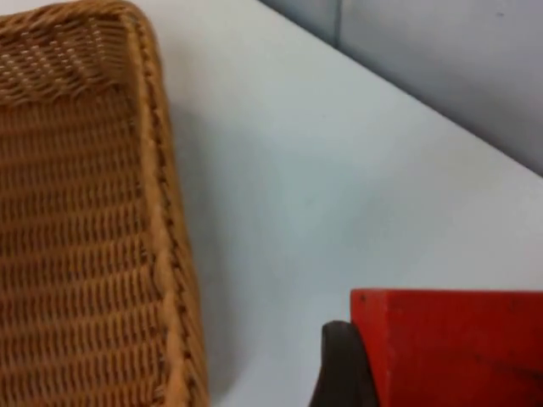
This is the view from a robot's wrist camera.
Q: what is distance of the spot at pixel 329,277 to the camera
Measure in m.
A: 0.343 m.
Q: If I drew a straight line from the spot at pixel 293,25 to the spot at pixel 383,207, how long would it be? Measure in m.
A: 0.158 m.
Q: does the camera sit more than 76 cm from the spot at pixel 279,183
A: No.
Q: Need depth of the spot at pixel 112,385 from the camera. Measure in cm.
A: 32.2 cm.
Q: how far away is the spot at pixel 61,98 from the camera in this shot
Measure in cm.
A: 38.2 cm.
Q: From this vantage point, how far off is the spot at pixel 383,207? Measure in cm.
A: 35.3 cm.
